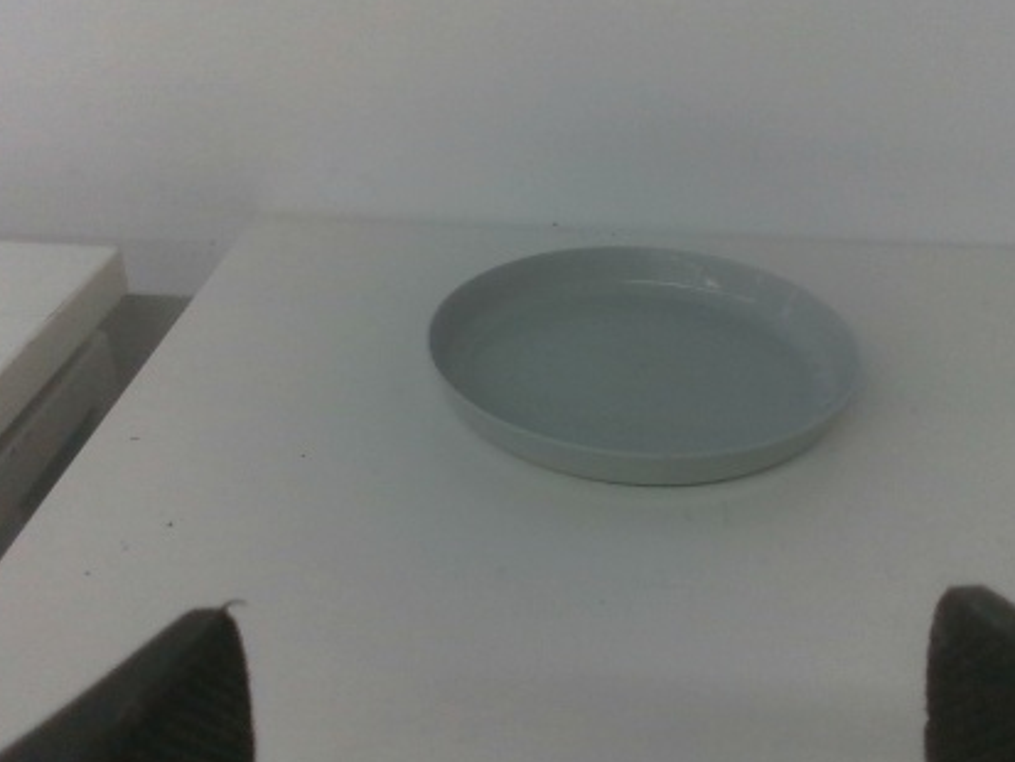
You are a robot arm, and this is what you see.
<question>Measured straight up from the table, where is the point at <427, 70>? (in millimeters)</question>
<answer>81mm.</answer>
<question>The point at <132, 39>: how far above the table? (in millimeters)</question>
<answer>90mm.</answer>
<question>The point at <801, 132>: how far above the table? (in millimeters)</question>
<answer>57mm.</answer>
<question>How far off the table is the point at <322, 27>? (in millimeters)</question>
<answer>101mm.</answer>
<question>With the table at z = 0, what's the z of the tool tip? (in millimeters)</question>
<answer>157mm.</answer>
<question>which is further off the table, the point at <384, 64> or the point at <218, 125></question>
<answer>The point at <384, 64>.</answer>
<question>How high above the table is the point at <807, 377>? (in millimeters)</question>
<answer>0mm.</answer>
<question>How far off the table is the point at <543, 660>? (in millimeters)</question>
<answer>0mm.</answer>
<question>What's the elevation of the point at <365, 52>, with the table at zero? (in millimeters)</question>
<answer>89mm.</answer>
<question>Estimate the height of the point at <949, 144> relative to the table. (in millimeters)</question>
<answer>54mm.</answer>
